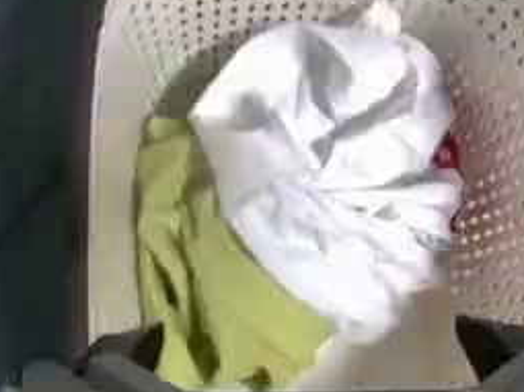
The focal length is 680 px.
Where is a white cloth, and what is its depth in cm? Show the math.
Location: (319, 118)
Endpoints: (246, 44), (432, 258)
Span in the image = √((432 - 246)² + (258 - 44)²) = 284 px
Real span ≈ 20.0 cm
Depth = focal length × real span / span in the image = 680 × 20.0 / 284 = 47.9 cm
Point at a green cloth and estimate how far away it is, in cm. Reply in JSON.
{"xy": [247, 335], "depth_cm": 44.7}
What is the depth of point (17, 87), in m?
0.572
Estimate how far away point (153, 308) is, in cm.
45.9
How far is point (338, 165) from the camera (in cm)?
45.4
